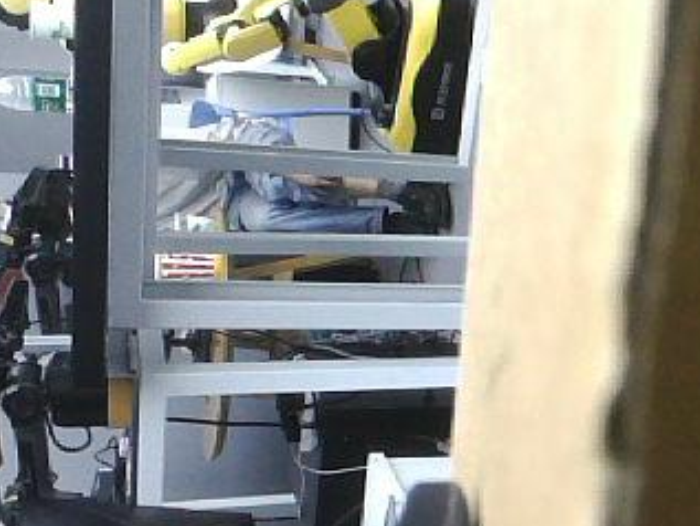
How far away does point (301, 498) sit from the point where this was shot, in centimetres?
217.5 centimetres
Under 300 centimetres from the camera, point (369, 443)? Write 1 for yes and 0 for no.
1
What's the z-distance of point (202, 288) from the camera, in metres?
1.843 metres
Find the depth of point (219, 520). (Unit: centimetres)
179.1 centimetres
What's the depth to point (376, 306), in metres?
1.896 metres
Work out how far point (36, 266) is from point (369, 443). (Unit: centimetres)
69.3 centimetres
